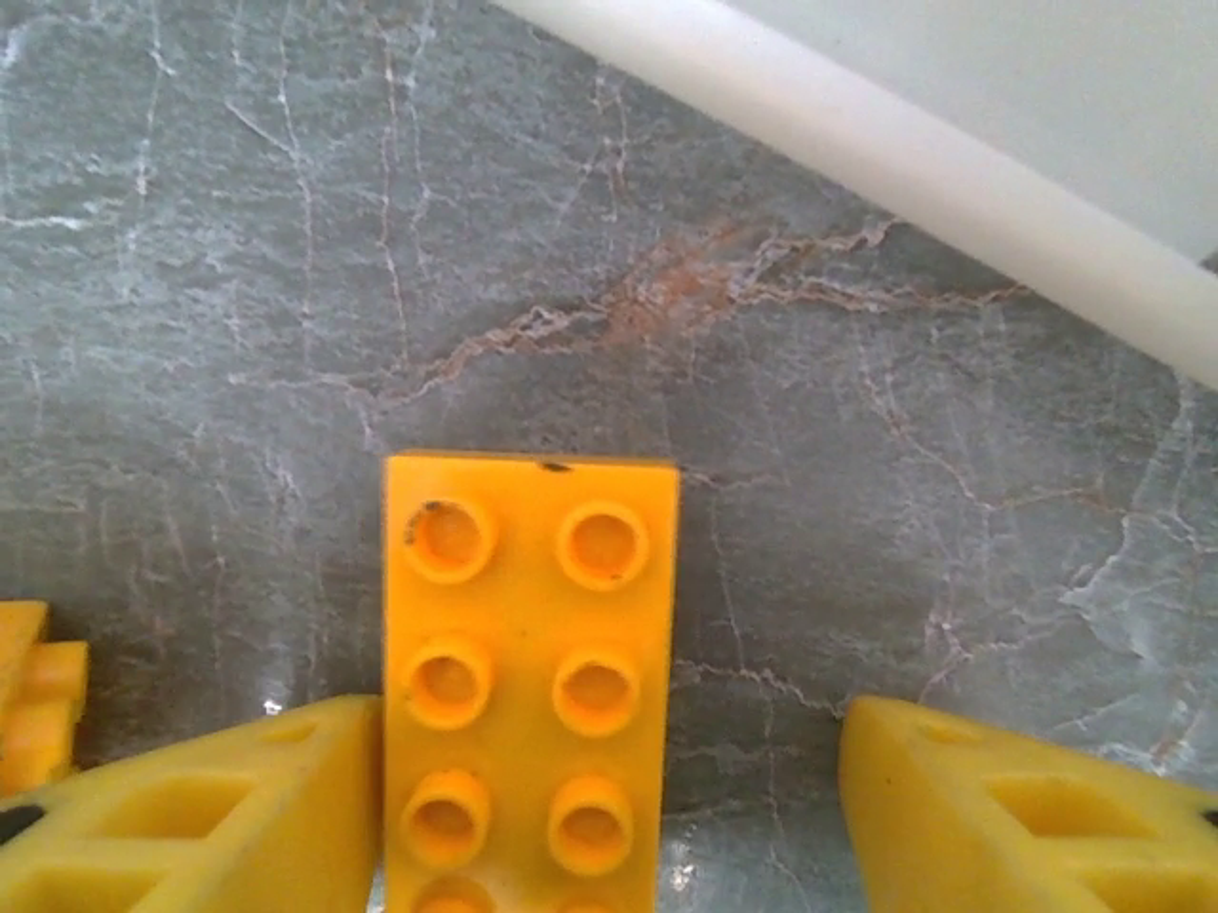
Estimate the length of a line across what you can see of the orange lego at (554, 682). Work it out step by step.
Actual size ≈ 3.0 cm
Edge pixels: (385, 682), (667, 682)
Apparent size = 667 − 385 = 282 px
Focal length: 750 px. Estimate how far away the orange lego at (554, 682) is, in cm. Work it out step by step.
Depth = focal length × actual size ÷ apparent size = 750 × 3.0 ÷ 282 = 8.0 cm
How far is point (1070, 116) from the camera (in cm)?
8.4
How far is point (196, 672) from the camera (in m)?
0.09
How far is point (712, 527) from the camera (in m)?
0.09
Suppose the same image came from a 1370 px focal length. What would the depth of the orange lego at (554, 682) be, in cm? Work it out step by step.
Depth = focal length × actual size ÷ apparent size = 1370 × 3.0 ÷ 282 = 14.6 cm
